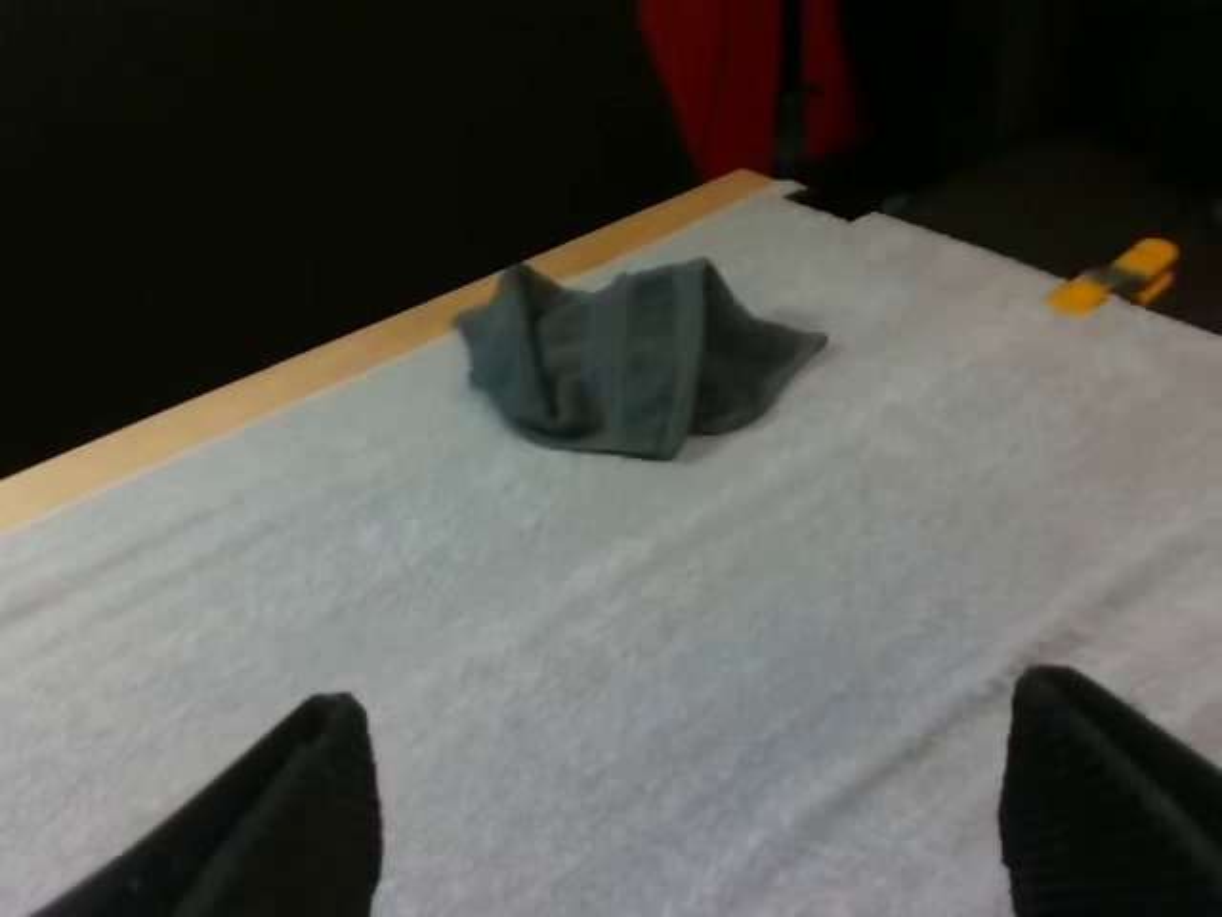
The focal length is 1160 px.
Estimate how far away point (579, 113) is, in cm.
91.8
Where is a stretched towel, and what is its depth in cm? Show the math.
Position in the image: (646, 362)
Opposite edges: (472, 366), (809, 355)
Span in pixels = √((809 - 472)² + (366 - 355)²) = 337 px
Actual span ≈ 21.0 cm
Distance = focal length × actual span / span in pixels = 1160 × 21.0 / 337 = 72.3 cm
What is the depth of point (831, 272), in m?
0.81
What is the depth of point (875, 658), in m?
0.52
